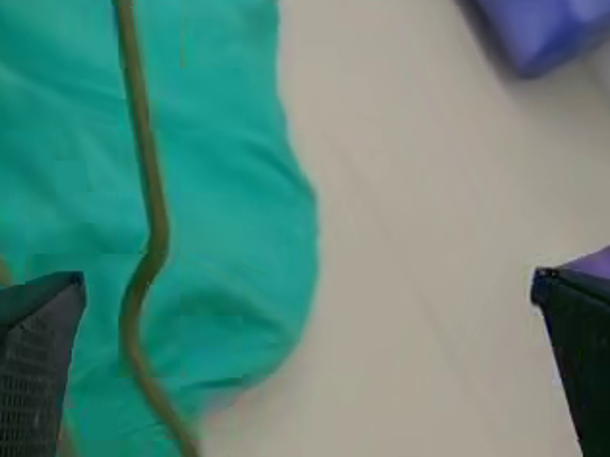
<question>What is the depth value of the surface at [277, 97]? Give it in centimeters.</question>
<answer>37.6</answer>
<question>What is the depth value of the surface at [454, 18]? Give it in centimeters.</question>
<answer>58.2</answer>
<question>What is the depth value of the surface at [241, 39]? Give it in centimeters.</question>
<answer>37.7</answer>
